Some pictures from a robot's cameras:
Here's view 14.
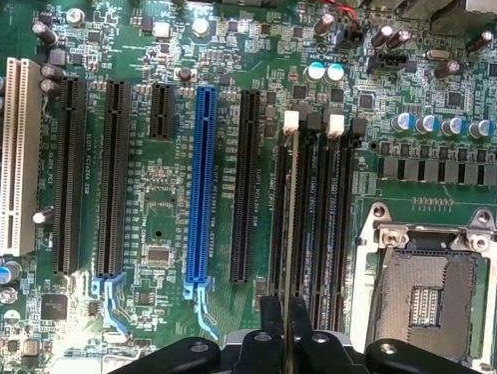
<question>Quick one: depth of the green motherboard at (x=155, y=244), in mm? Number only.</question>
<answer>189</answer>
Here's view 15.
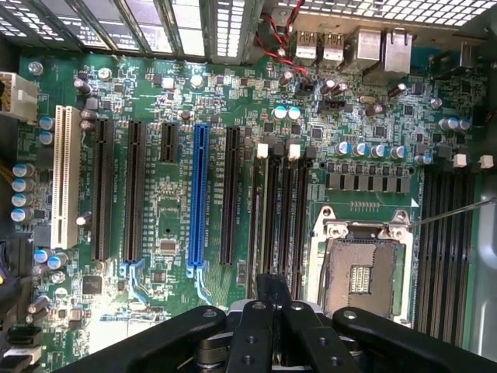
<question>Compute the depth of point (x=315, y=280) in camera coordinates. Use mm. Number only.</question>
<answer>212</answer>
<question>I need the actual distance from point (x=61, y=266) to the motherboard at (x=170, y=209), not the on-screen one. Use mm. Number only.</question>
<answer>76</answer>
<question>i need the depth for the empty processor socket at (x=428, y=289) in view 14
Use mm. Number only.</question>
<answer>196</answer>
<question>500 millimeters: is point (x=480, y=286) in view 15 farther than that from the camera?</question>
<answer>No</answer>
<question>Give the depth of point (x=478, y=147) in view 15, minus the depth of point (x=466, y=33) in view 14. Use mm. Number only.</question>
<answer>31</answer>
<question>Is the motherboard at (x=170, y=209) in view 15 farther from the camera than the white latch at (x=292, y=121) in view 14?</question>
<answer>Yes</answer>
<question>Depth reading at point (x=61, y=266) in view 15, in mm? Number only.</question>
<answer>190</answer>
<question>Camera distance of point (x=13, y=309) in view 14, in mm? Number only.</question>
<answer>185</answer>
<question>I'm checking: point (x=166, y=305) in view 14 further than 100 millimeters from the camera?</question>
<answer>Yes</answer>
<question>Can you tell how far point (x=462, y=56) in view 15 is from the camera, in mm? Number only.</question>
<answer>194</answer>
